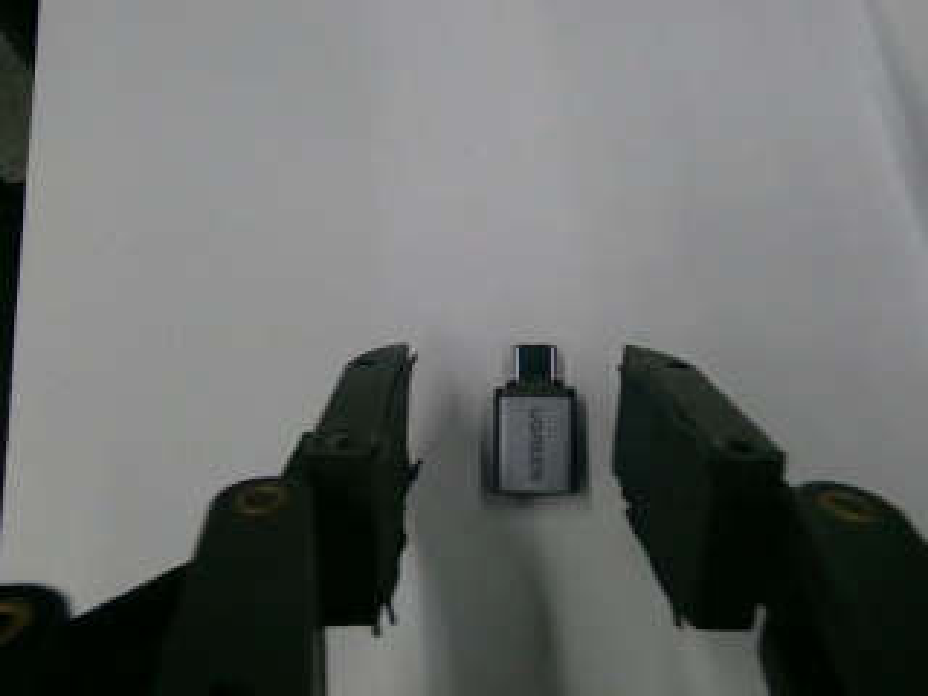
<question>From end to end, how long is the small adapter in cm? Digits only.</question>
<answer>2.6</answer>
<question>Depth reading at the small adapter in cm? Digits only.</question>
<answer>10.9</answer>
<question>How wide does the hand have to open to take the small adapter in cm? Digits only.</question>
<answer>1.4</answer>
